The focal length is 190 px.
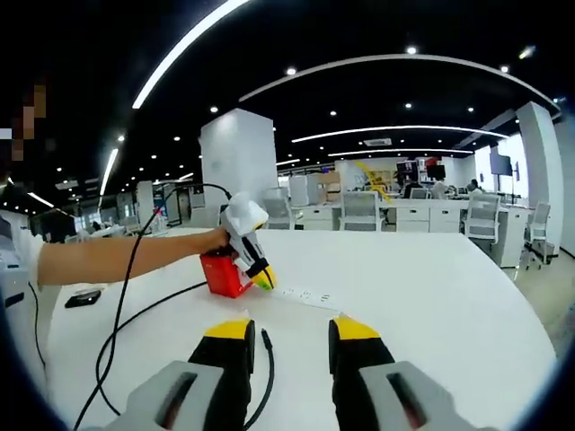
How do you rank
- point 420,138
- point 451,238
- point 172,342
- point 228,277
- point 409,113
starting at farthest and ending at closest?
point 420,138 > point 409,113 > point 451,238 > point 228,277 > point 172,342

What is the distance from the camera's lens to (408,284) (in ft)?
1.16

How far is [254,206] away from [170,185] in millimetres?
5776

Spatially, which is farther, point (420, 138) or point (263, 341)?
point (420, 138)

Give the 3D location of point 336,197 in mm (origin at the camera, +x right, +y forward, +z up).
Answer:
(738, 2929, 451)

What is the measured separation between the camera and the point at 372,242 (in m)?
0.69

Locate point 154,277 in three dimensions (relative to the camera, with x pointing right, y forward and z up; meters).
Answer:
(-0.455, 0.508, -0.171)

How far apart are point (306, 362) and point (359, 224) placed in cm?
203.8

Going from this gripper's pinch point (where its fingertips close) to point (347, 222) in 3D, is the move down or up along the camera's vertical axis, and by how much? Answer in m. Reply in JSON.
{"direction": "up", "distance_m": 0.104}

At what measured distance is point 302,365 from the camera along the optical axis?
0.20 metres

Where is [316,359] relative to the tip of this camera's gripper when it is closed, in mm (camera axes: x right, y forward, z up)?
(25, 80, -124)

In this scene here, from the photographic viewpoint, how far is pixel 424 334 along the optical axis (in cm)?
19.9

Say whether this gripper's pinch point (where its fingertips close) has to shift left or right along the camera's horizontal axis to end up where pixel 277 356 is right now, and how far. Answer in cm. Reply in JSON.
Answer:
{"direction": "left", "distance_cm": 2.9}

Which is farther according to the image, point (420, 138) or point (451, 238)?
point (420, 138)

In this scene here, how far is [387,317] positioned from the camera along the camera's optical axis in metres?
0.27

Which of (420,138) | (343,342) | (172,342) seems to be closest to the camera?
(343,342)

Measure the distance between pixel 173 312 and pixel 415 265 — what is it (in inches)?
24.00

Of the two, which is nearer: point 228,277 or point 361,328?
point 361,328

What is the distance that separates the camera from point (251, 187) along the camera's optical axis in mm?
3142

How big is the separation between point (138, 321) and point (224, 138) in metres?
3.29

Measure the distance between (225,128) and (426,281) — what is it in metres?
3.45

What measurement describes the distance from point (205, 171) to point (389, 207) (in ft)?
10.39

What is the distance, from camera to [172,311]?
32.9 centimetres

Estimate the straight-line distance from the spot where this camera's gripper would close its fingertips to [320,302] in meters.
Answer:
0.25

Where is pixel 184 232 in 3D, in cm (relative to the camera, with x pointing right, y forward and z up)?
(-83.0, 133.8, -4.5)

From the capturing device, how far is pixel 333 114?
3.66m

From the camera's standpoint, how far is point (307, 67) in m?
1.97
